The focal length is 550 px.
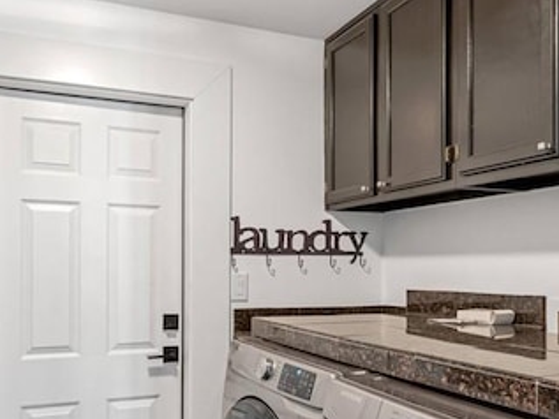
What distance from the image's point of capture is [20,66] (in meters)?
2.00

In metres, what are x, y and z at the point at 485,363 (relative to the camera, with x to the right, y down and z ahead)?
(0.41, 0.31, 1.12)

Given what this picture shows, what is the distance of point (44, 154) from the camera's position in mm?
2096

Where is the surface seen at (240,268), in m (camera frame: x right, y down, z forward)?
(-0.17, 0.26, 2.33)

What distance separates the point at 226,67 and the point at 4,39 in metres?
0.88

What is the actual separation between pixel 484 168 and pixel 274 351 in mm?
860

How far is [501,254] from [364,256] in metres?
0.67

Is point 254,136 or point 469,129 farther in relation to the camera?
point 254,136

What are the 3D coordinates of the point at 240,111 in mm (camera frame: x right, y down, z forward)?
(-177, -417, 2408)

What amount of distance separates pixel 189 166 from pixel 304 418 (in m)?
1.23

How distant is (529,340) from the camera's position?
62.4 inches

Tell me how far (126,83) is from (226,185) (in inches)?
22.7

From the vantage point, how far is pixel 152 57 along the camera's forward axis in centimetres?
224

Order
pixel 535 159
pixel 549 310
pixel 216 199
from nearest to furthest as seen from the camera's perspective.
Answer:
pixel 535 159 < pixel 549 310 < pixel 216 199

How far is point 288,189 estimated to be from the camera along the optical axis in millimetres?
2488

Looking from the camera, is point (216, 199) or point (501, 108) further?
point (216, 199)

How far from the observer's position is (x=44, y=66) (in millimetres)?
2041

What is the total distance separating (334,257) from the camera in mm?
2554

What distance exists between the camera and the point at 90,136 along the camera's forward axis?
2.18 meters

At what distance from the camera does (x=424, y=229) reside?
248 centimetres

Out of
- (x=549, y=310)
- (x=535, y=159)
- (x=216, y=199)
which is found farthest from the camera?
(x=216, y=199)

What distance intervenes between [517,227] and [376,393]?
114 cm

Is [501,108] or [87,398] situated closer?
[501,108]
